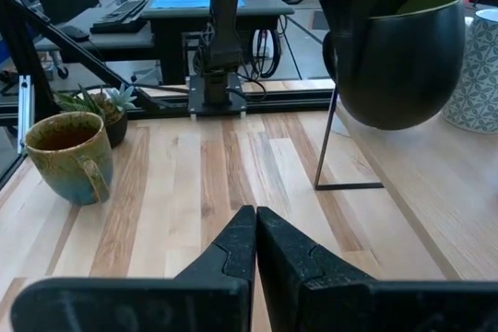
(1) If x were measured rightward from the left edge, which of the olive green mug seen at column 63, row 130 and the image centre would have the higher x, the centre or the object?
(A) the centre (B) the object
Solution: A
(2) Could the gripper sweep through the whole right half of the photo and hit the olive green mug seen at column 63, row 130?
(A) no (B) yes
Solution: A
